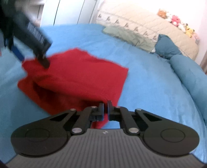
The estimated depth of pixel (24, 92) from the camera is 133 mm.
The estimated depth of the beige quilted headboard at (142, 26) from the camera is 1137 mm.
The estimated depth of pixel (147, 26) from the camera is 1120 mm.
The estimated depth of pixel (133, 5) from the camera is 1068 mm.
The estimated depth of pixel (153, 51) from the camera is 904 mm.
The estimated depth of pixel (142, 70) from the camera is 457 mm.
